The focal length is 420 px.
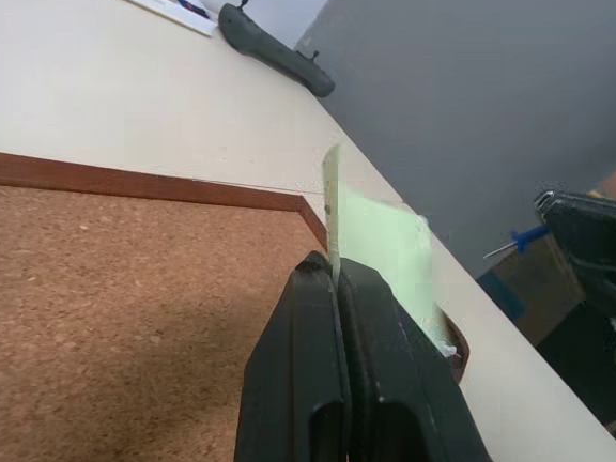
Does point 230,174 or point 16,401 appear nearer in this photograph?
point 16,401

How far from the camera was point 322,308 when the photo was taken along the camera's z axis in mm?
71

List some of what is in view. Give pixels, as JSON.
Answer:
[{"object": "blue pin", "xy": [518, 242]}, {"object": "tray", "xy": [455, 348]}]

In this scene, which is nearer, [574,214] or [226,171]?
[574,214]

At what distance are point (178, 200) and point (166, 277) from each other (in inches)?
2.33

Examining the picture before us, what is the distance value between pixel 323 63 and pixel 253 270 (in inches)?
26.01

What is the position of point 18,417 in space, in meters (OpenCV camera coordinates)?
(-0.081, 0.052, 0.113)

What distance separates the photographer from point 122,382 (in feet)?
0.457

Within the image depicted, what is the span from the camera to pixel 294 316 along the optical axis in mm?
69

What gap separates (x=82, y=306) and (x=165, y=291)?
0.120 ft

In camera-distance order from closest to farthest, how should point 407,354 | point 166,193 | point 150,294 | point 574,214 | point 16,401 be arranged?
point 407,354 < point 16,401 < point 574,214 < point 150,294 < point 166,193

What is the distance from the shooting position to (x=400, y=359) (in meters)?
0.063

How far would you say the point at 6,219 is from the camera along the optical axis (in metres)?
0.153

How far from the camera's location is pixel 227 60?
0.514 m

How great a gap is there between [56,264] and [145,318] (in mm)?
39

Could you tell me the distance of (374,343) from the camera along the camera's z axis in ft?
0.212

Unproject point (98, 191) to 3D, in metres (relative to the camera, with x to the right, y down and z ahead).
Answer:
(-0.099, -0.018, 0.194)

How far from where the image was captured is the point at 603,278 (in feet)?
0.453
